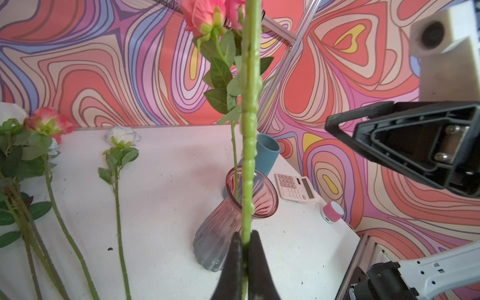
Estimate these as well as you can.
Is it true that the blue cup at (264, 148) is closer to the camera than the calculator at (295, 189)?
yes
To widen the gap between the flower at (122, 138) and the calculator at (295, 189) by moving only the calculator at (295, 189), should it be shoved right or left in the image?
right
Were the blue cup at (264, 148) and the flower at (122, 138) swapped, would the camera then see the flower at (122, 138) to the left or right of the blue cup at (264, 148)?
right
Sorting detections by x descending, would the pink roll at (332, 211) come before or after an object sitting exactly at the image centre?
before
